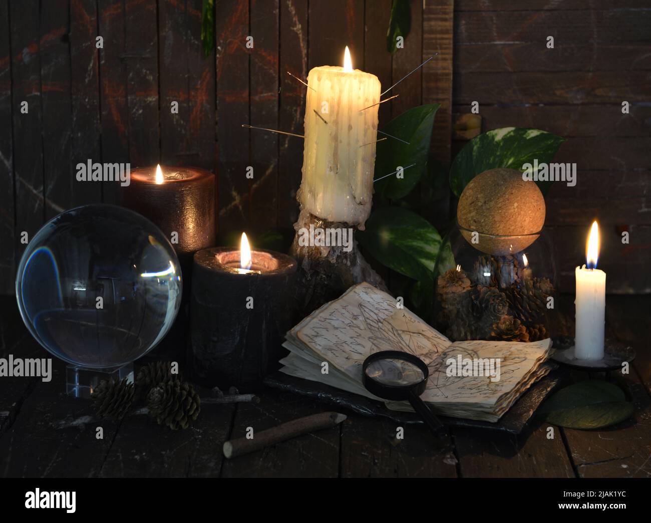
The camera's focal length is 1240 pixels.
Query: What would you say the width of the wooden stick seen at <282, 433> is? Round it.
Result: 1 cm.
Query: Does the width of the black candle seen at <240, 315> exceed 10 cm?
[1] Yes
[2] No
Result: 2
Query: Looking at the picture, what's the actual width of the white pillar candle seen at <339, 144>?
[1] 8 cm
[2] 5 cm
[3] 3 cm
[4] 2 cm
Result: 2
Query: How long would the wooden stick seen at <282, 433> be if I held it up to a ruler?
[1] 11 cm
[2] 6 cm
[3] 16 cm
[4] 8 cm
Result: 4
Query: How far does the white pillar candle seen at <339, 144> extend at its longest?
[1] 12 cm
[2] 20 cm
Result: 1
